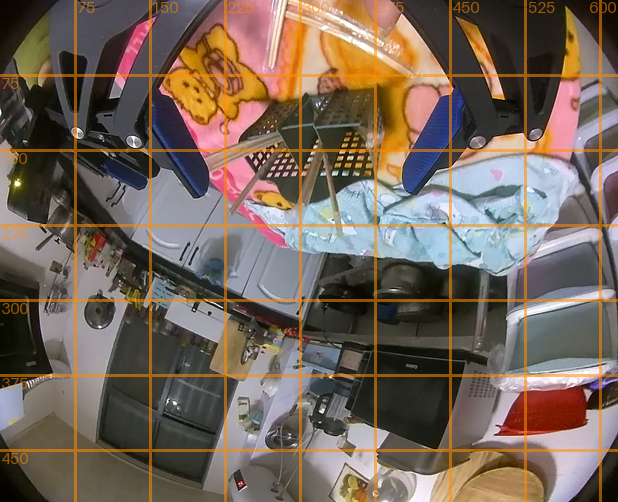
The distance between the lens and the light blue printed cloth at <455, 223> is 39cm.
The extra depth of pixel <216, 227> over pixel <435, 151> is 137cm.
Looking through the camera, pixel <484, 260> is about 45cm away.
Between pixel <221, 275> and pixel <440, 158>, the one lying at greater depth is pixel <221, 275>.
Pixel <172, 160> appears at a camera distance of 8cm.
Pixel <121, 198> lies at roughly 92cm from the camera.
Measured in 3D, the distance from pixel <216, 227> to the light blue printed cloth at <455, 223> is 138cm.
